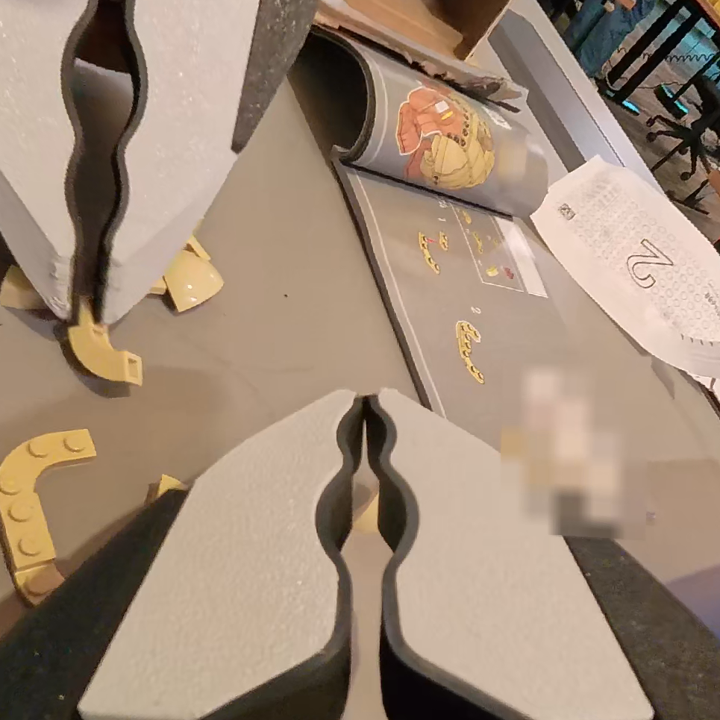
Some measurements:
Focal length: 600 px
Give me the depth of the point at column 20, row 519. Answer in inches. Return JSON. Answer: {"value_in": 5.1}
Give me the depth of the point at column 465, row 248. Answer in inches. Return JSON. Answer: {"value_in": 12.4}
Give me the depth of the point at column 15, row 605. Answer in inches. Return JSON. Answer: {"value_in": 4.9}
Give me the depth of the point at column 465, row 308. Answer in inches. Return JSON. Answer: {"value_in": 11.2}
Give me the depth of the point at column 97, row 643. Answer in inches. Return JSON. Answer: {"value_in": 2.7}
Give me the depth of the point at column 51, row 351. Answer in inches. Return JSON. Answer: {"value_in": 6.4}
